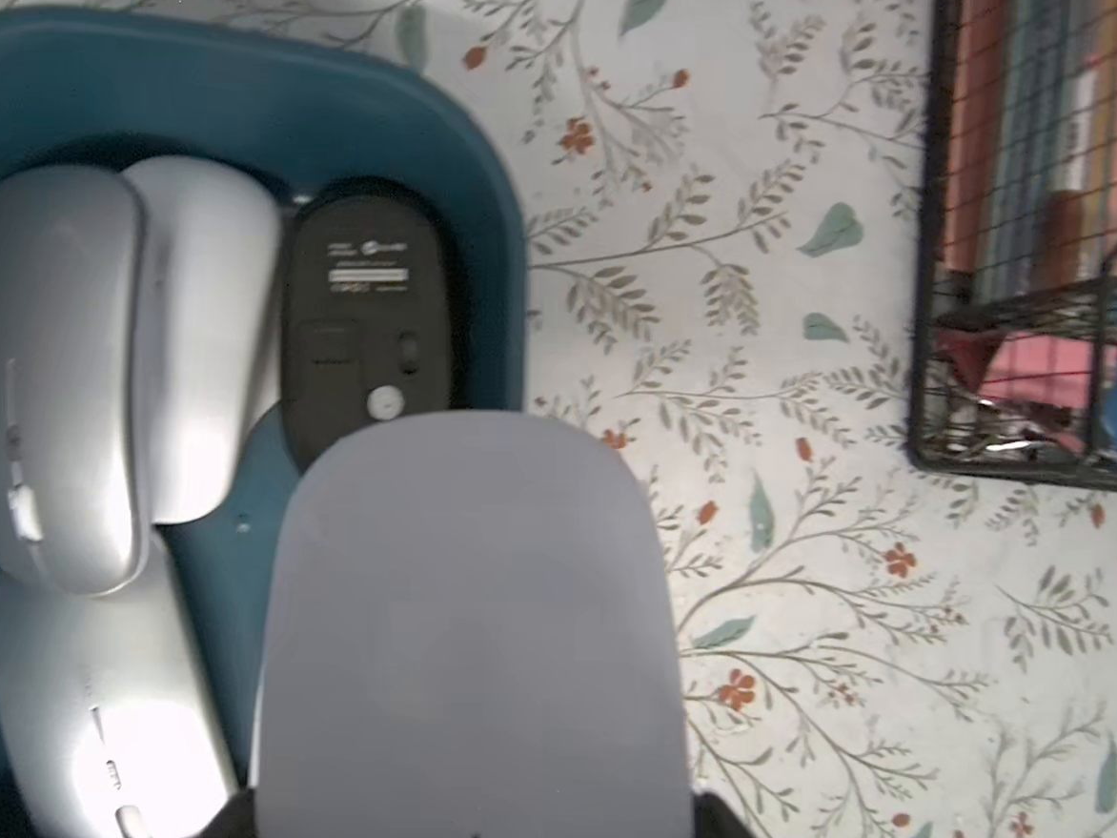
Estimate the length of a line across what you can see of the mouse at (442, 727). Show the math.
True size ≈ 5.4 cm
Edges: (257, 727), (684, 727)
Apparent size = 684 − 257 = 427 px
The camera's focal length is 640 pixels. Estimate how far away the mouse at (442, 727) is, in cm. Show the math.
Distance from the camera = focal length × true size / apparent size = 640 × 5.4 / 427 = 8.1 cm
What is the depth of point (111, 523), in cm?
17.0
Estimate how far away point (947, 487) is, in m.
0.28
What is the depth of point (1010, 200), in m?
0.26
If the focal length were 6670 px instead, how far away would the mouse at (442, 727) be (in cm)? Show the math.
Distance from the camera = focal length × true size / apparent size = 6670 × 5.4 / 427 = 84.4 cm
